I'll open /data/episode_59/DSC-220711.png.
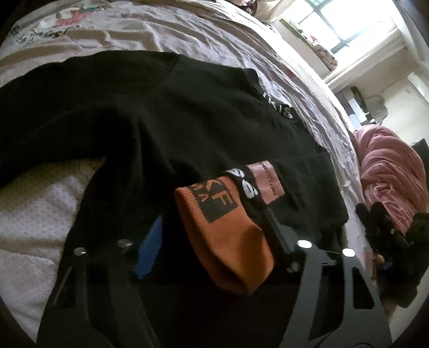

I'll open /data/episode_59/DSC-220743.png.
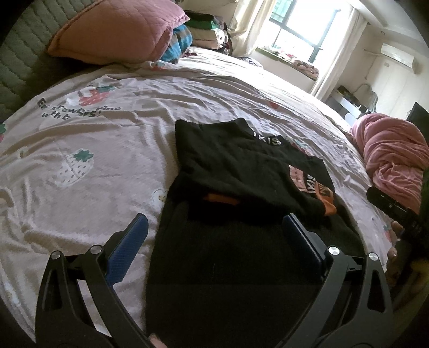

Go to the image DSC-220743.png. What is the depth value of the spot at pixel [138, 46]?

39 cm

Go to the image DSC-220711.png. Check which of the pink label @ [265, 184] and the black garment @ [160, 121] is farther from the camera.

the pink label

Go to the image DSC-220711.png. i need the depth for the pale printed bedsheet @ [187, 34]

23 cm

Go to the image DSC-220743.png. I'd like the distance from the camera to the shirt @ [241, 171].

26 cm

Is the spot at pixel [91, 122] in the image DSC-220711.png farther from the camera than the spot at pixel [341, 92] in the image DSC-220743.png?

no

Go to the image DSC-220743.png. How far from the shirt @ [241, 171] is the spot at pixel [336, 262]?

22 cm

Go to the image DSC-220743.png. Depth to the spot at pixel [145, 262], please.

14 cm

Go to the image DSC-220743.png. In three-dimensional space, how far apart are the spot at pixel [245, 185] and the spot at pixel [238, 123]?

18 cm

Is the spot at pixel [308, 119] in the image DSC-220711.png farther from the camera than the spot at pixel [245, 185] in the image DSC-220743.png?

yes

